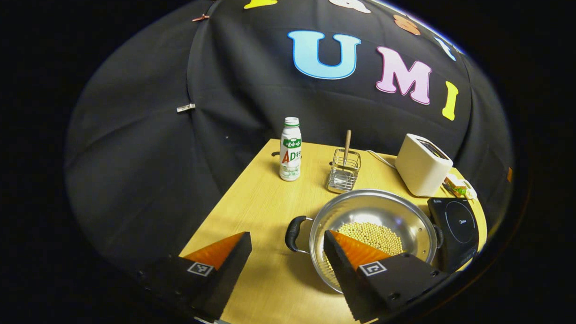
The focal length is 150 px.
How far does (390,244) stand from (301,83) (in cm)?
74.7

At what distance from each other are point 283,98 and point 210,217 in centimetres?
63.1

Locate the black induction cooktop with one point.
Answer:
(456,226)

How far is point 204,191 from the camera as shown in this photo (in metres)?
0.736

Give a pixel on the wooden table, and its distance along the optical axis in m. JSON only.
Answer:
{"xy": [259, 200], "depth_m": 0.365}

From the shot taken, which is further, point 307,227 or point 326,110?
point 326,110

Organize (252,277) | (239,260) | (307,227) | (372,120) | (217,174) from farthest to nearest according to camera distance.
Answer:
(217,174)
(372,120)
(307,227)
(252,277)
(239,260)

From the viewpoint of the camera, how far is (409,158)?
429 mm

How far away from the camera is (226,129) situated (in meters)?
0.727

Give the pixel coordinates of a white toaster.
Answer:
(422, 164)

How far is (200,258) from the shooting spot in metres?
0.077

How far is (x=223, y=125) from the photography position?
0.712 m

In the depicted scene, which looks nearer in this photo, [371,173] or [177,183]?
[371,173]

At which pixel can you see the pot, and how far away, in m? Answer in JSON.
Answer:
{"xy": [369, 229], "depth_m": 0.273}

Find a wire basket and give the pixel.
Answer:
(345,171)

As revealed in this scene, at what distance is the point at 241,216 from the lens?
1.024 ft

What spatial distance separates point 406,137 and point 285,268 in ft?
2.065

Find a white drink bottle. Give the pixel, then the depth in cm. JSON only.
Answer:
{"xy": [290, 150], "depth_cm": 39.4}

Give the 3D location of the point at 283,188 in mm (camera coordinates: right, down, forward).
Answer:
(-12, 82, 412)

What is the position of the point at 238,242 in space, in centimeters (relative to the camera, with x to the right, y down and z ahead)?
(-4.5, 8.2, 11.4)

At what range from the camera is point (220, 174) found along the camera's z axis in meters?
0.809

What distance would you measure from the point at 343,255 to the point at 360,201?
239 mm

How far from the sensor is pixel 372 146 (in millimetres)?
747
